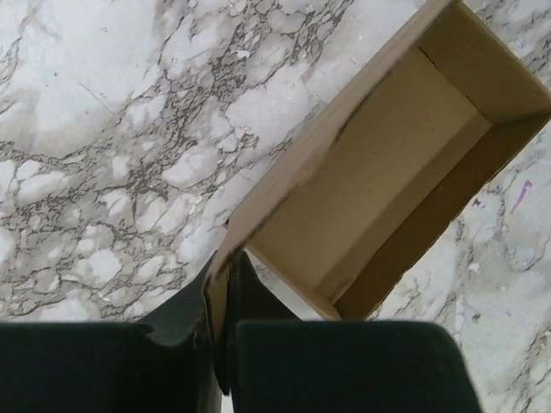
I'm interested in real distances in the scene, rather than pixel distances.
[request] What distance is there between the spot at x=305, y=193 and the spot at x=417, y=77?
[reply] 0.108 m
[request] So how far away from us is the spot at x=444, y=290 in this picture?
[reply] 0.275 m
[request] What distance is the spot at x=305, y=193 from the camera at?
[reply] 0.253 m
